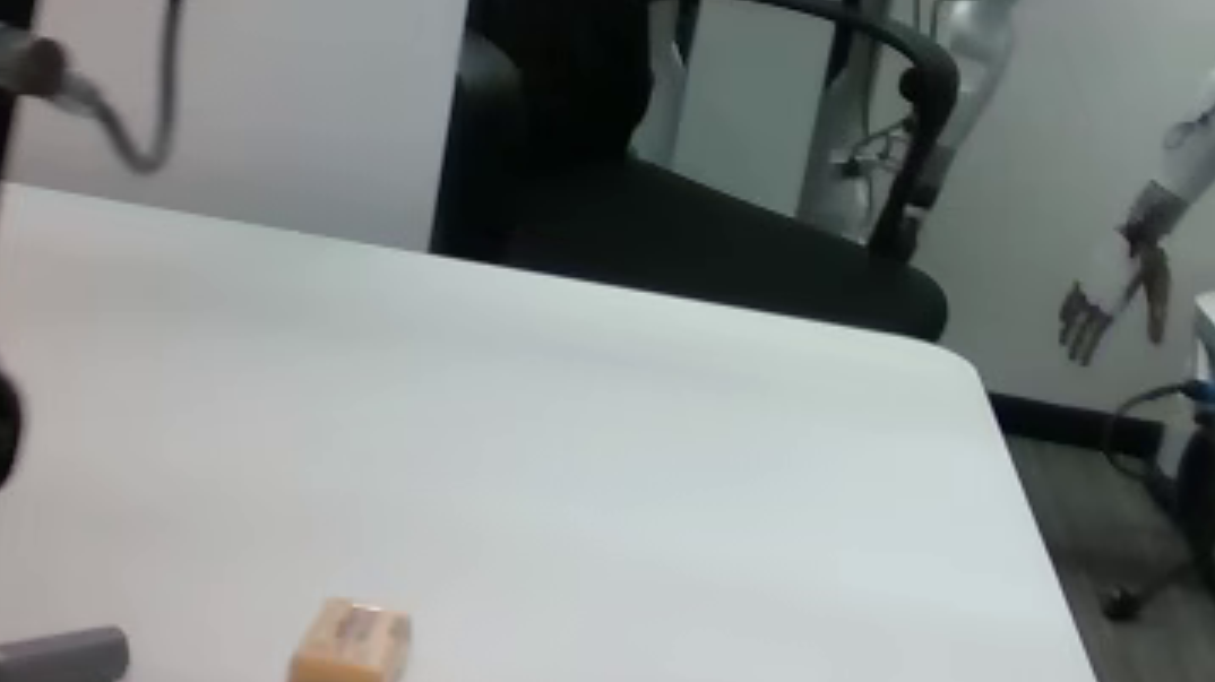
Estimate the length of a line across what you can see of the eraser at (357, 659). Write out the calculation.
True span ≈ 2.3 cm
Edge pixels: (301, 647), (400, 669)
Span in pixels = √((400 - 301)² + (669 - 647)²) = 101 px
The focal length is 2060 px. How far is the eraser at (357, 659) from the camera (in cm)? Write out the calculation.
Distance from the camera = focal length · true span / span in pixels = 2060 · 2.3 / 101 = 46.9 cm
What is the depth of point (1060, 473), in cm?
297.3
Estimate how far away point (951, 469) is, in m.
0.694
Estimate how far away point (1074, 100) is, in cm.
287.7
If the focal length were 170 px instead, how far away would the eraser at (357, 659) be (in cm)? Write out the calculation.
Distance from the camera = focal length · true span / span in pixels = 170 · 2.3 / 101 = 3.9 cm
